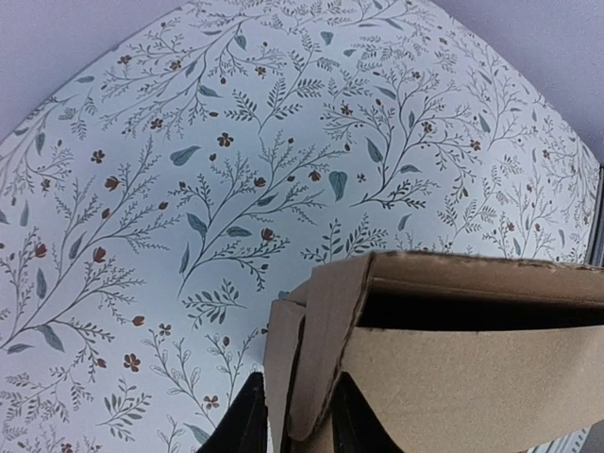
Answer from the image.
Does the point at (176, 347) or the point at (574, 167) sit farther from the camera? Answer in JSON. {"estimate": "point at (574, 167)"}
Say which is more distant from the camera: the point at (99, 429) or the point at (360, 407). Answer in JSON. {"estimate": "point at (99, 429)"}
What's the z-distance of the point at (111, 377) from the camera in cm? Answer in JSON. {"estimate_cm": 23.4}
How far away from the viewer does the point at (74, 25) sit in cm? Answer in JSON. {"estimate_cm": 26.9}
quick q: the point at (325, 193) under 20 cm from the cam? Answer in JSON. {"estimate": false}
